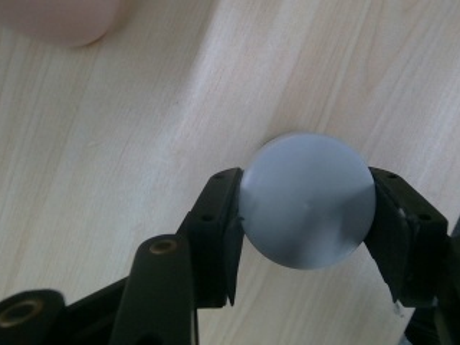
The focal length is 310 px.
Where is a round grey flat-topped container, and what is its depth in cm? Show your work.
Location: (308, 200)
Endpoints: (306, 132), (306, 269)
Span in the image = 269 - 132 = 137 px
Real span ≈ 4.0 cm
Distance from the camera = focal length × real span / span in the image = 310 × 4.0 / 137 = 9.1 cm
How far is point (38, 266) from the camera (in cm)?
14.6
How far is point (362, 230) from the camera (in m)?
0.09
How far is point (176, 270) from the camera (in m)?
0.06
